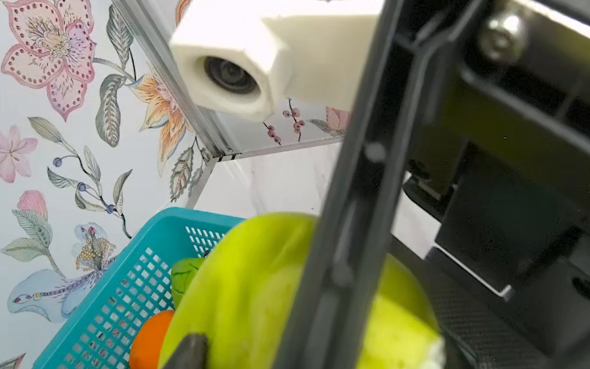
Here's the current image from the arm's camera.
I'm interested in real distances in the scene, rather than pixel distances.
Query: distance the spot at (115, 354) and the spot at (37, 300)
Round it.
Result: Around 0.13 m.
Query: Where along the depth axis is the spot at (423, 21), counting from the camera? Round it.
Result: About 0.06 m.
Query: I'm wondering how far the spot at (258, 190) is from the spot at (354, 117). Round it.
Result: Estimated: 0.66 m.
Query: For the log: distance between the spot at (214, 368) and the spot at (5, 35)? Round it.
Result: About 0.61 m.
Query: Which is farther from the spot the photo was taken from, the spot at (37, 300) or the spot at (214, 368)?
Result: The spot at (37, 300), it's more distant.
Query: how far away is the spot at (258, 190) from the camera in this shot
Round it.
Result: Depth: 0.71 m.
Query: I need to know: is the spot at (5, 35) over 0.28 m from the camera? Answer yes or no.
Result: yes
